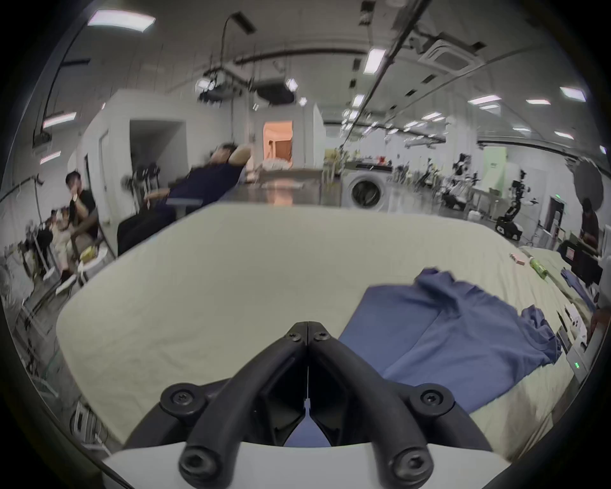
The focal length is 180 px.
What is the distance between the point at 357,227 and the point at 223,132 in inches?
269.62

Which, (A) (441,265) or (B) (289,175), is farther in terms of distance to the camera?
(B) (289,175)

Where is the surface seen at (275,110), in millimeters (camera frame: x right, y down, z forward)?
(-1149, -5124, 5579)

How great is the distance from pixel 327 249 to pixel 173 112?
5705 millimetres

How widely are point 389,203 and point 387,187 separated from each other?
7.71 inches

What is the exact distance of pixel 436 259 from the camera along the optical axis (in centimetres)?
50.4

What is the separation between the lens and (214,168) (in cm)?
118.5

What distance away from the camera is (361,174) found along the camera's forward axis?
1.882m

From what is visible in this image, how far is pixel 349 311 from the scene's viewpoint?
33.8 centimetres

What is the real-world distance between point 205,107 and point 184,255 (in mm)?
6422

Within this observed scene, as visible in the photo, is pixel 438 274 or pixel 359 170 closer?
pixel 438 274

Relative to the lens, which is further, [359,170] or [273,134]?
[273,134]

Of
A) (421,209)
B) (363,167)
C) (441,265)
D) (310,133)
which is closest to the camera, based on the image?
(441,265)

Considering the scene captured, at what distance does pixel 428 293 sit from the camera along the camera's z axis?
0.352 meters

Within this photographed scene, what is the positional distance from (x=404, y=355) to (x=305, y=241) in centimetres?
46.3

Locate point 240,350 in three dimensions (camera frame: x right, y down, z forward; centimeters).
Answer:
(-10.8, 17.3, 25.1)

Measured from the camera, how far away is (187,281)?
0.397m

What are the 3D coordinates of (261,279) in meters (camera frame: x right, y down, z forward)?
(-0.109, 0.084, 0.427)

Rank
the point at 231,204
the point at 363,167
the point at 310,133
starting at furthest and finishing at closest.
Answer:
the point at 310,133, the point at 363,167, the point at 231,204

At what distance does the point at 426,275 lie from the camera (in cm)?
38.8

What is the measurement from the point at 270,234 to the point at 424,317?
1.849ft

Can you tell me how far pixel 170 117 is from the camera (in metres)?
3.072

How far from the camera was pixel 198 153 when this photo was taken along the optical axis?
4471mm
